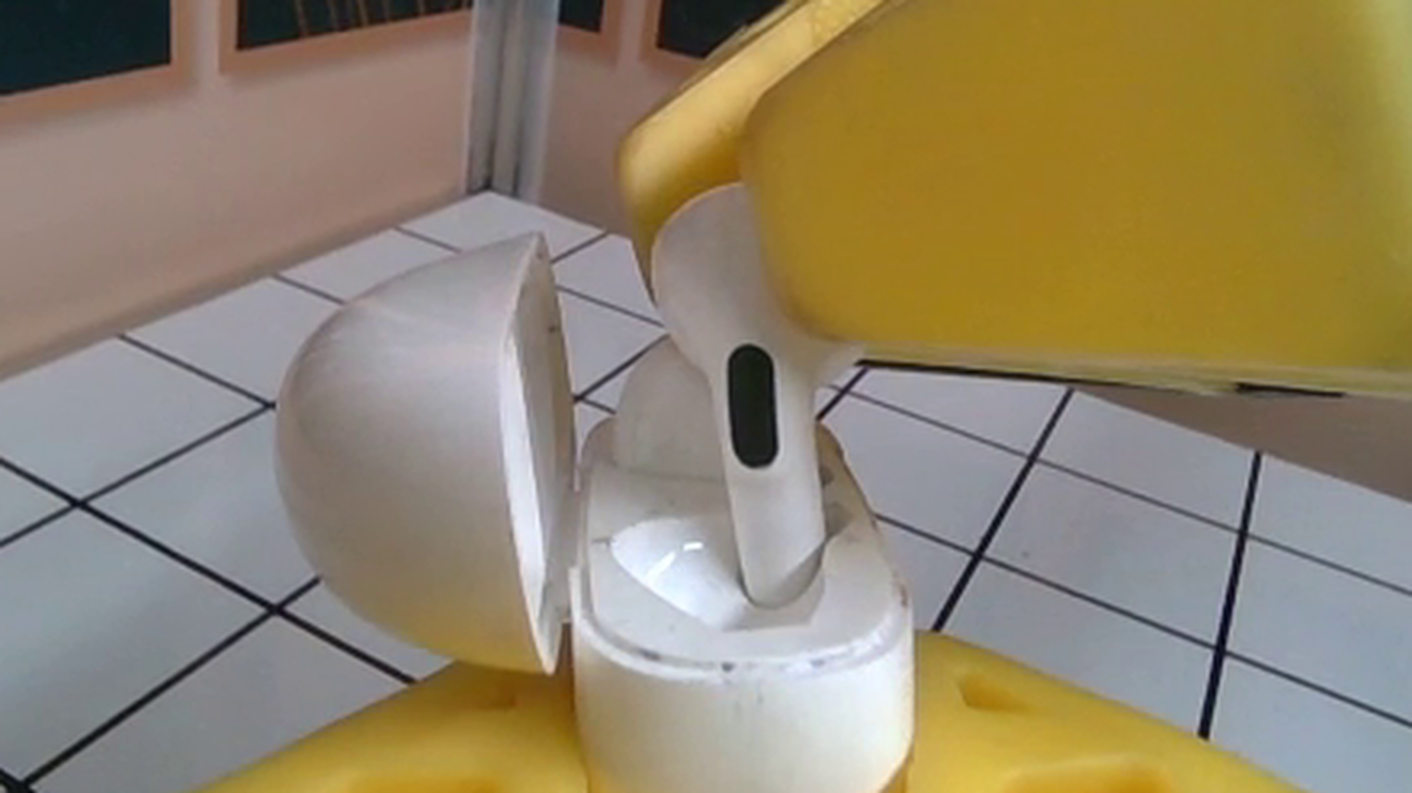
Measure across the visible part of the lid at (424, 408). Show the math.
Real span ≈ 2.3 cm
Edges: (420, 271), (431, 649)
Apparent span = sqrt((431 - 420)^2 + (649 - 271)^2) = 378 px
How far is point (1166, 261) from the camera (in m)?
0.066
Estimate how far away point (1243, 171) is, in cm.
6.4
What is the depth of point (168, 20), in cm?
63.3
